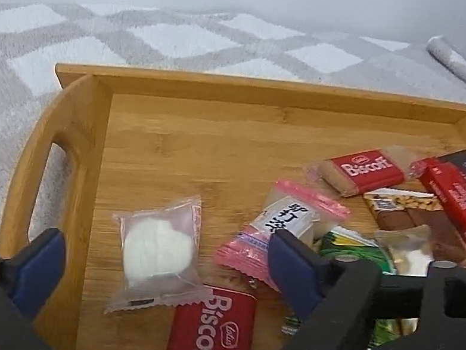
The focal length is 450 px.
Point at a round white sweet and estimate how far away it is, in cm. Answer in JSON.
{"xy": [154, 249], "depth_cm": 19.4}
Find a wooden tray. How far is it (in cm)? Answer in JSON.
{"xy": [144, 138], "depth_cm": 28.5}
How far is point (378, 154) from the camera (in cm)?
27.9
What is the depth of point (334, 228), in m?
0.220
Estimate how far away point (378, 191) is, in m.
0.257
